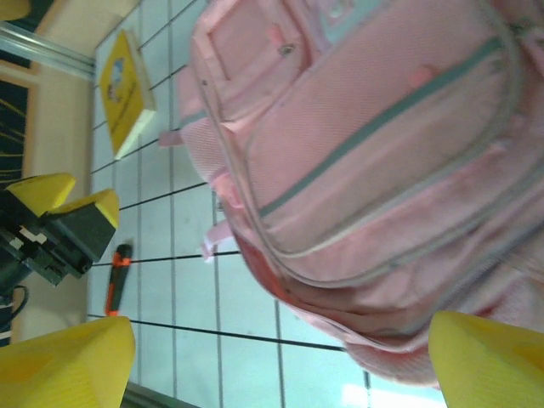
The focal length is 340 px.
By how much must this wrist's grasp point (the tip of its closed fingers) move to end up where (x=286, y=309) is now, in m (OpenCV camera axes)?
(0.014, 0.075, 0.267)

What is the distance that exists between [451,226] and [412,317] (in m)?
0.066

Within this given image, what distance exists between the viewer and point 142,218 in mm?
575

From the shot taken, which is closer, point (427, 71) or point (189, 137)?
point (427, 71)

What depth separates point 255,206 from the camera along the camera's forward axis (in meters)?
0.324

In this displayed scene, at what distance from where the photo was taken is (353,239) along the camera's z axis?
0.245 meters

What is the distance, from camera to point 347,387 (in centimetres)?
30.8

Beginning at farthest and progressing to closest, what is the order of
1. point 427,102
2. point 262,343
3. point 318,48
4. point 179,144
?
point 179,144 → point 262,343 → point 318,48 → point 427,102

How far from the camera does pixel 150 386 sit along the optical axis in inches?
20.37

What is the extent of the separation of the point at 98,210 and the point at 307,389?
267 mm

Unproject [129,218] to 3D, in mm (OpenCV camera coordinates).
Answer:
(-256, 19, 604)

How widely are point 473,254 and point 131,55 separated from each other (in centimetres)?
64.3

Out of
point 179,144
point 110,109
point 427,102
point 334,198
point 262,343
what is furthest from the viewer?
point 110,109

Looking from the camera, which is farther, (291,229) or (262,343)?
(262,343)

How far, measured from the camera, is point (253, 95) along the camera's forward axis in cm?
34.0

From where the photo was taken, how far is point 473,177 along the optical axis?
194mm

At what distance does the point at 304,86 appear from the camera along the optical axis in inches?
11.53

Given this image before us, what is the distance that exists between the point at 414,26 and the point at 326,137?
9.5 centimetres

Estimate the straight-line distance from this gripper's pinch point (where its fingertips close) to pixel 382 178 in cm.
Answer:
16.1

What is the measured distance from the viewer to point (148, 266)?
549mm

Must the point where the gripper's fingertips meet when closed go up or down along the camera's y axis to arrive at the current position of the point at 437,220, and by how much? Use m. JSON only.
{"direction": "up", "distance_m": 0.026}

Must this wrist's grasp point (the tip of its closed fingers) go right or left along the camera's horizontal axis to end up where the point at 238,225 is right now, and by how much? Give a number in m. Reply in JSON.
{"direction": "left", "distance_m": 0.038}

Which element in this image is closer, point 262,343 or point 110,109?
point 262,343

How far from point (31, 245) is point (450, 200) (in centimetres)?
33.7

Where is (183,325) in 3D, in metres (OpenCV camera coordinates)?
(-0.126, 0.167, 0.476)

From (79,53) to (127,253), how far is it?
0.533m

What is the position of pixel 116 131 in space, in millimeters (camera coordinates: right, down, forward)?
(-298, -146, 640)
